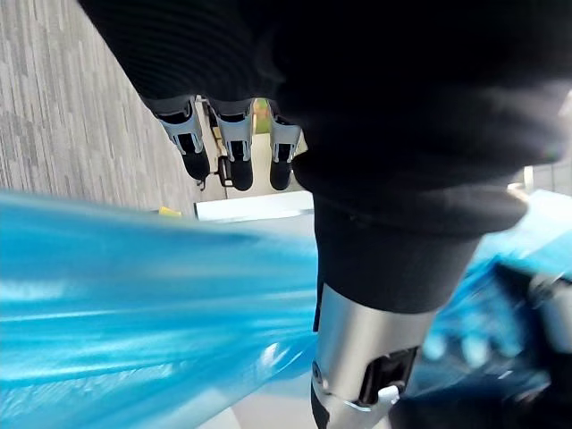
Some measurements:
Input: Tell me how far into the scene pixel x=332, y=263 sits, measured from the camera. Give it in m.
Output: 0.08 m
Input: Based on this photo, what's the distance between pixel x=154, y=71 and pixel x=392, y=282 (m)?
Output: 0.09 m
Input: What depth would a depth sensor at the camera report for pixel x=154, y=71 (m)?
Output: 0.08 m
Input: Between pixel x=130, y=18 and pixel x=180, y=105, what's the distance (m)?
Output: 0.05 m
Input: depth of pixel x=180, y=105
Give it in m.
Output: 0.11 m
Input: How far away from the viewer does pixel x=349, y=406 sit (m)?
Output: 0.11 m
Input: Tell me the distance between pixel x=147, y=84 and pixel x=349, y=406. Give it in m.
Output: 0.14 m
